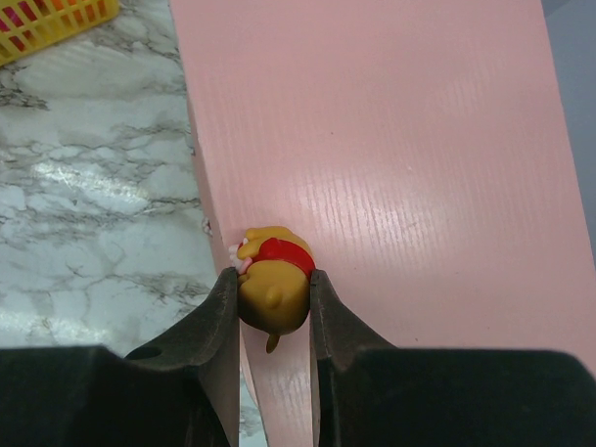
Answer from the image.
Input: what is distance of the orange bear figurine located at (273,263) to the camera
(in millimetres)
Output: 132
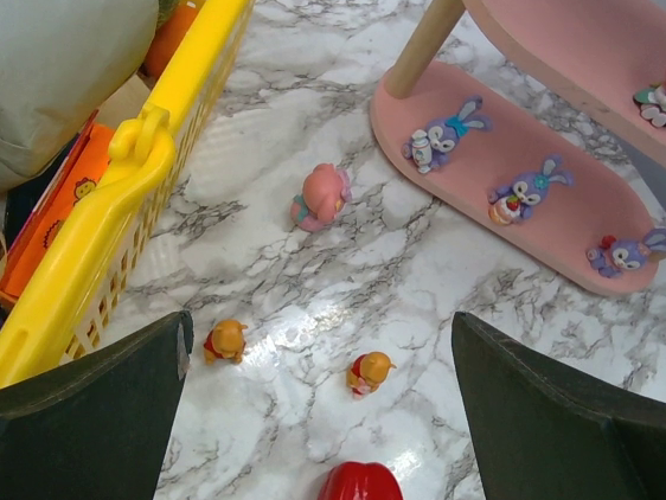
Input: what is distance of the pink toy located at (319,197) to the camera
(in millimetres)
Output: 403
